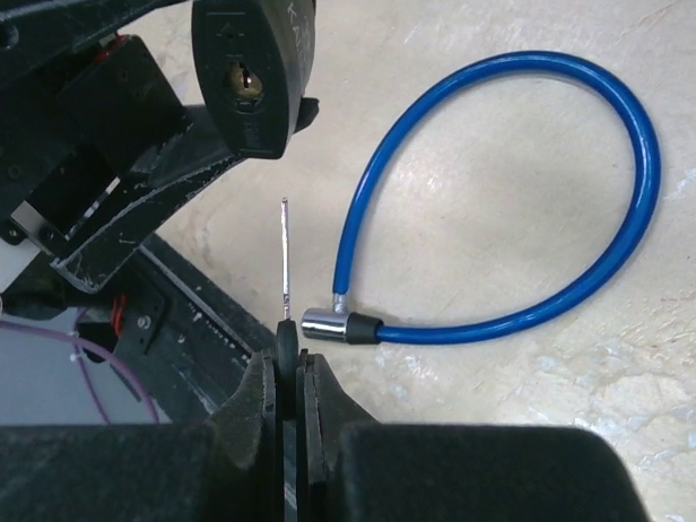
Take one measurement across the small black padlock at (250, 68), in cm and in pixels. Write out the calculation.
True size ≈ 3.7 cm
Endpoints: (197, 68), (311, 68)
Size in the image = 311 − 197 = 114 px
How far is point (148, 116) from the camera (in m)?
0.226
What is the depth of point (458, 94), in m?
0.341
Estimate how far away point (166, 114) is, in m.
0.234
